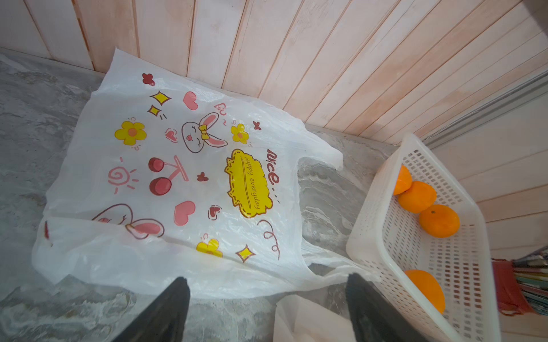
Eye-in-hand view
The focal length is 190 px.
How far is the printed plastic bag at (172, 195) beyond where the jaws currently end, along the gripper axis in centimeters? Number only. 14.4
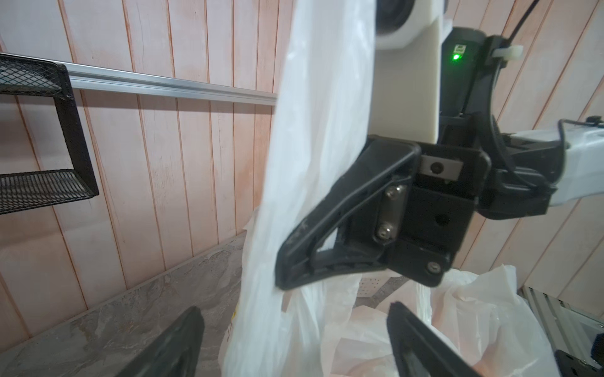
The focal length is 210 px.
How far is the plastic bag at (485, 322) beyond where the jaws currently end, along the gripper axis in centimeters? Number only. 14.7
